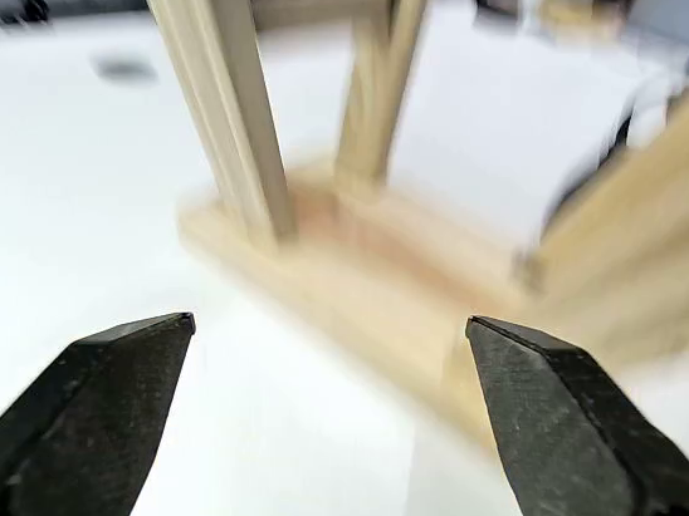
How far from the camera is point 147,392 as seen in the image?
0.08 m

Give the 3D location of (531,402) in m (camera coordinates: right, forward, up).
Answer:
(0.034, 0.067, -0.026)

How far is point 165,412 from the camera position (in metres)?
0.08

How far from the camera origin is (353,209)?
26.4 centimetres

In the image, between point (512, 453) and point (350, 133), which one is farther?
point (350, 133)

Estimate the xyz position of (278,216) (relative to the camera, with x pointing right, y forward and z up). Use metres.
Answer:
(-0.038, 0.222, 0.023)

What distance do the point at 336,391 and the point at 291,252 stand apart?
87 mm

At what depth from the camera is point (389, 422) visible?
174 mm

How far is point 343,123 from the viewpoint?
0.28 m

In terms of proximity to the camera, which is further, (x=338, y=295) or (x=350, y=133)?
(x=350, y=133)

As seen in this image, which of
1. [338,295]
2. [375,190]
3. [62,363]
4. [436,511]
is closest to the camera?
[62,363]

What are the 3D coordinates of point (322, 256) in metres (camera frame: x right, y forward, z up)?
(-0.013, 0.229, 0.000)

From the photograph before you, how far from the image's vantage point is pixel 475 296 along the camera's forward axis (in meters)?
0.22

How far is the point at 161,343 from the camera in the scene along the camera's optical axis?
3.31 inches

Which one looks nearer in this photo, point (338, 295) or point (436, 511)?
point (436, 511)

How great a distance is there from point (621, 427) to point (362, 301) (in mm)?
160

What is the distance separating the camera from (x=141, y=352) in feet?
0.24

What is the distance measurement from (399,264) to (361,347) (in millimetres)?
64

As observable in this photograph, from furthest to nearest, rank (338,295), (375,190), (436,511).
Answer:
1. (375,190)
2. (338,295)
3. (436,511)

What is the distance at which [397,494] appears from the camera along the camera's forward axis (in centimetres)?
15.3

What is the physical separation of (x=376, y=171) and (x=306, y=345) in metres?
0.15

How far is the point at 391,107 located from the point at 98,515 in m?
0.26

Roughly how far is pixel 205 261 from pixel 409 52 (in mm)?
175
